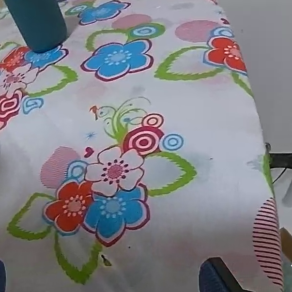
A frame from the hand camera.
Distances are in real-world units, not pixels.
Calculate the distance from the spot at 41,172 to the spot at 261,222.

roughly 15.7 cm

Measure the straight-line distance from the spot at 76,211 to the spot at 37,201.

roughly 3.3 cm

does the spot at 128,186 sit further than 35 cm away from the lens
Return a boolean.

false

